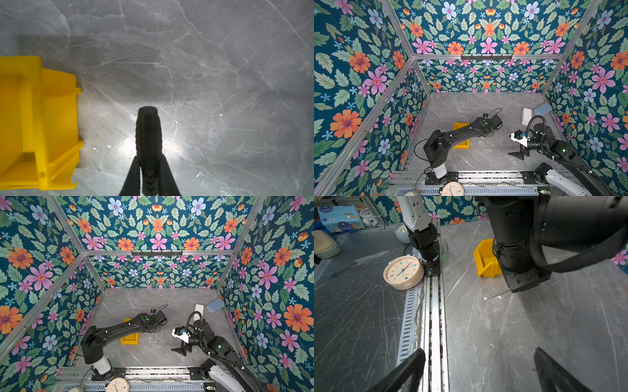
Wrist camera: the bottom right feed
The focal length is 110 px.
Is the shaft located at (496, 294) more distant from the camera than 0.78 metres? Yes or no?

No.

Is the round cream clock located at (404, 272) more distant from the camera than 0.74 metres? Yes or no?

No.

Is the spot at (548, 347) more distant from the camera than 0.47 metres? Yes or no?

No.

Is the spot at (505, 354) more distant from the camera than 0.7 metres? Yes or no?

No.

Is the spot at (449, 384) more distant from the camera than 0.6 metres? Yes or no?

No.

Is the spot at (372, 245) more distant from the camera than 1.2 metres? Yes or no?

No.

